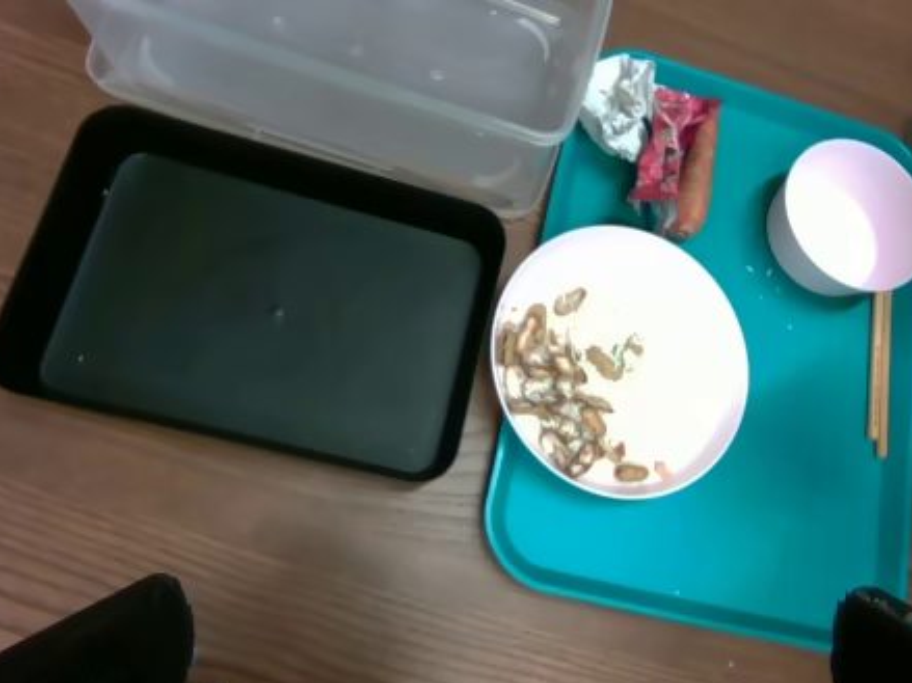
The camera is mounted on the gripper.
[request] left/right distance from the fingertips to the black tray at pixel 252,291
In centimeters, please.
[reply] 17.2 cm left
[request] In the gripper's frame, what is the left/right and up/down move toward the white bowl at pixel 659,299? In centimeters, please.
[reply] 10.1 cm right, 8.9 cm down
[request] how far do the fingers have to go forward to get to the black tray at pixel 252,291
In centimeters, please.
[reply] approx. 35.0 cm
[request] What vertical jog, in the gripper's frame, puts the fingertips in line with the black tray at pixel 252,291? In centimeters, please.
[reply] 7.2 cm down
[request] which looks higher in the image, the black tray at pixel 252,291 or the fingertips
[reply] the black tray at pixel 252,291
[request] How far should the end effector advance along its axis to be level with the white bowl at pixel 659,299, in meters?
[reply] approx. 0.381 m
